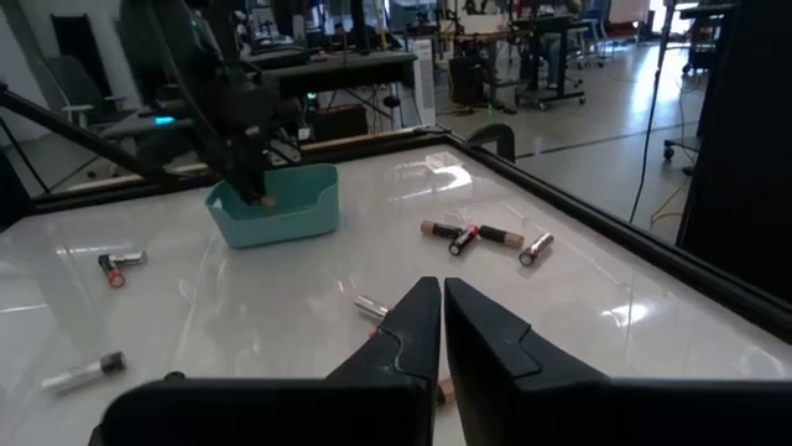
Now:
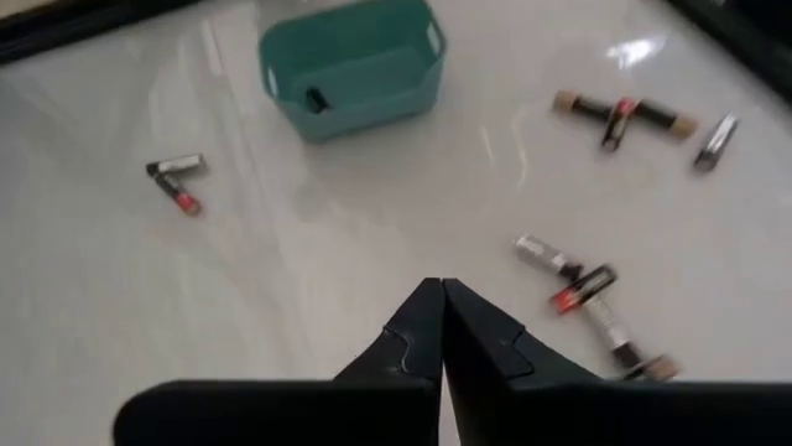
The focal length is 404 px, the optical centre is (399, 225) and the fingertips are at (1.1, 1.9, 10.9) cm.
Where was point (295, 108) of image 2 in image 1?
[225, 216]
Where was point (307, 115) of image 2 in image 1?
[233, 221]
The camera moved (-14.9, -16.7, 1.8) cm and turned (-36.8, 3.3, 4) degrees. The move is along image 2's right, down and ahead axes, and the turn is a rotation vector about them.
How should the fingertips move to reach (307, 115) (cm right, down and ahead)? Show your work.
Same point in image 1: (233, 221)
Lens distortion: small
Without the rotation = (233, 221) rotated by (36.8, -3.3, -4) degrees = (148, -70)
Parallax in y = -70 − 115 = -185 px
Pixels from centre = -70 − 225 = -295 px
Depth = (focal length × move down − pixels from centre × move ahead) ÷ parallax = (404 × (-16.7) − (-295) × 1.8) ÷ (-185) = (-6746.8 − (-531)) ÷ (-185) = -6215.8 ÷ (-185) = 33.6 cm
Right of the camera = (x − centre x) × depth ÷ focal length = (307 − 399) × 33.6 ÷ 404 = -7.7 cm
Down from the camera = (y − centre y) × depth ÷ focal length = (115 − 225) × 33.6 ÷ 404 = -9.1 cm
From the fingertips = (right, down, depth) − fingertips = (-7.7, -9.1, 33.6) − (1.1, 1.9, 10.9) = (-8.8, -11.0, 22.7) cm
Would closing now pinch that exact spot? no
